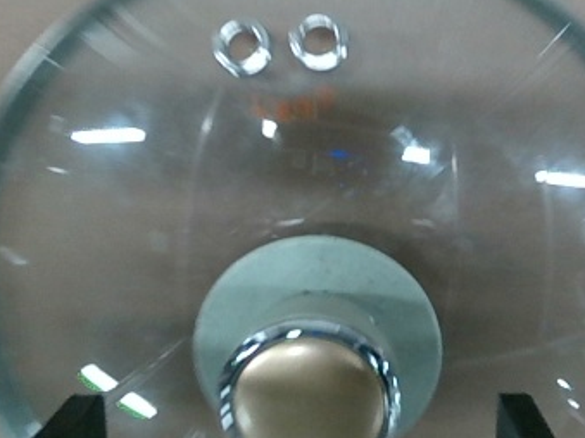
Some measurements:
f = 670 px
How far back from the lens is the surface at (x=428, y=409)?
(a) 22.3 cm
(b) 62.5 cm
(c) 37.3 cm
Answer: a
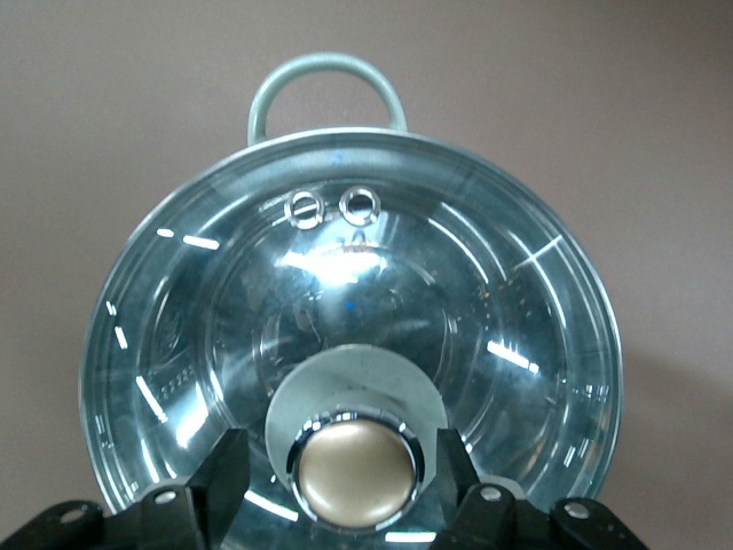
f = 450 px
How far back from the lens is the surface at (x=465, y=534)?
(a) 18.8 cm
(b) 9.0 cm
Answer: b
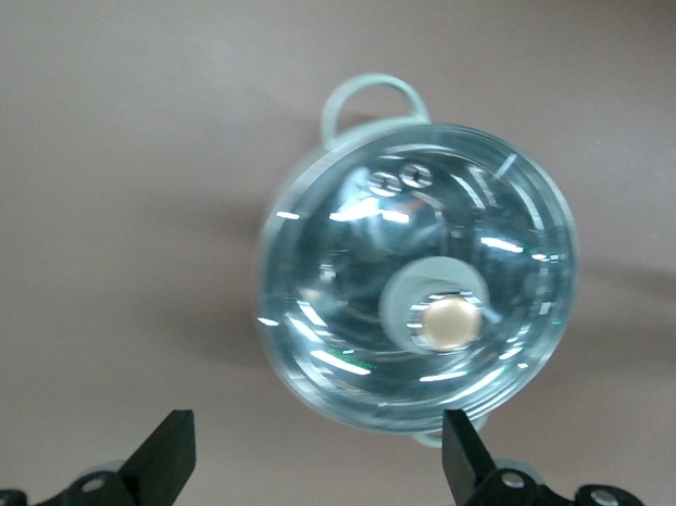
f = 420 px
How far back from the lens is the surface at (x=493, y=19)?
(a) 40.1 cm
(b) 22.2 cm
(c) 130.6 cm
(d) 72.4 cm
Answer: a
